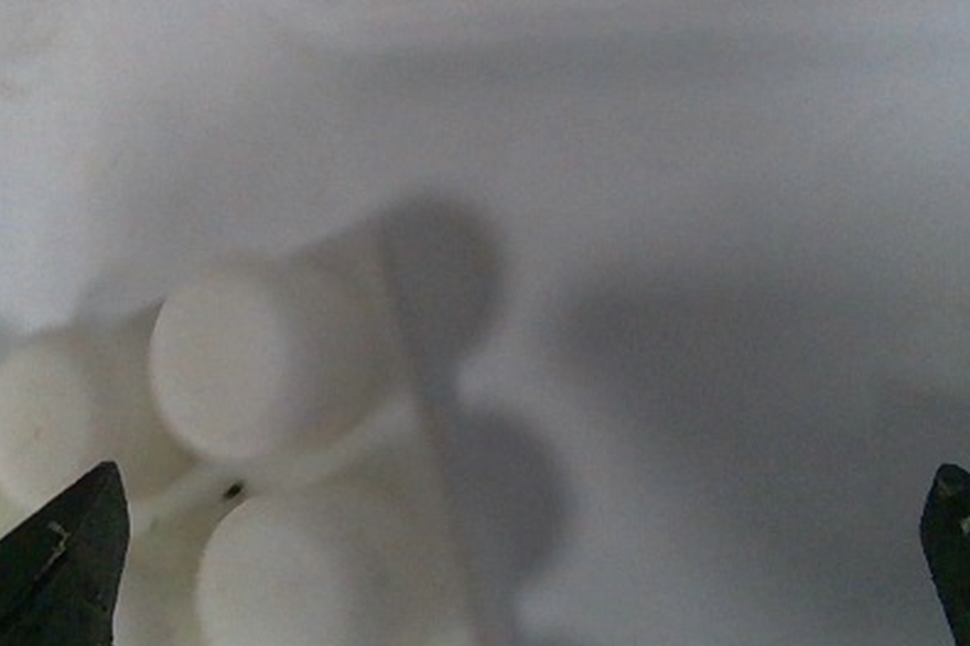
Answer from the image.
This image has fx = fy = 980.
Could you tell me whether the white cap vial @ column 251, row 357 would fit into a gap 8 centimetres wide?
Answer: yes
